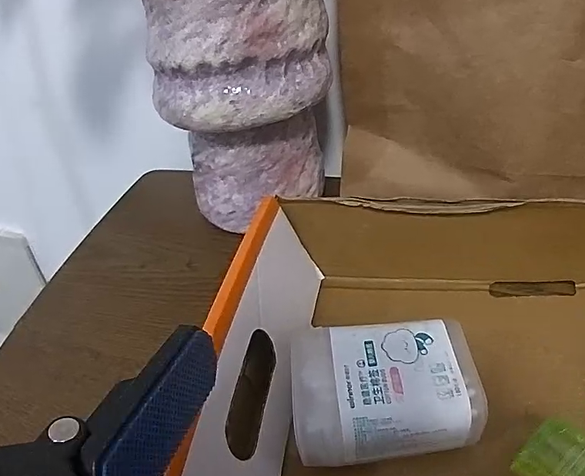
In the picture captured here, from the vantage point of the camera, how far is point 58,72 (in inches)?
18.56

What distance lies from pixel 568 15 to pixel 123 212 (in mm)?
392

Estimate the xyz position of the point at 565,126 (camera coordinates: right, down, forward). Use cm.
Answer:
(17.8, -7.3, 26.9)

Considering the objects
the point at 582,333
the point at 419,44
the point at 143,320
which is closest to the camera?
the point at 582,333

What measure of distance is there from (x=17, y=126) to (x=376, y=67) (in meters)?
0.492

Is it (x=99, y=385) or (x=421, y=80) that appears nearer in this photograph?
(x=99, y=385)

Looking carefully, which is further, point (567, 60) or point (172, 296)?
point (172, 296)

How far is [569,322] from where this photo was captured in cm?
24.8

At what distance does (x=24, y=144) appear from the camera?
561 millimetres

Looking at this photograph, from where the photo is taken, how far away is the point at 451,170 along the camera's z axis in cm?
32.2

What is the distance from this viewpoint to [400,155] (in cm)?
33.8

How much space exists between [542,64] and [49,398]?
37.9 centimetres

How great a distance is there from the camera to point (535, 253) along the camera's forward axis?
0.260 metres

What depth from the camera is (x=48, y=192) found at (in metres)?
0.600

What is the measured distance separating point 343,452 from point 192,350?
11.4 cm

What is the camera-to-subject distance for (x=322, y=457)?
0.622 ft

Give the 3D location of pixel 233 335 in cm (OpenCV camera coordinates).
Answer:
(-2.7, 4.3, 20.7)

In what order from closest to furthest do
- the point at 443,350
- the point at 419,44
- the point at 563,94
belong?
1. the point at 443,350
2. the point at 563,94
3. the point at 419,44

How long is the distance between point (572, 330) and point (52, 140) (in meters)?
0.581

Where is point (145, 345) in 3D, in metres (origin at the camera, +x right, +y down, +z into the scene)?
(-0.097, 0.069, 0.290)

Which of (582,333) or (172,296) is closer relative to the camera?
(582,333)

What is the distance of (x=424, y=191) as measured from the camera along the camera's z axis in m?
0.332

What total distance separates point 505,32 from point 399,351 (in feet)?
0.674
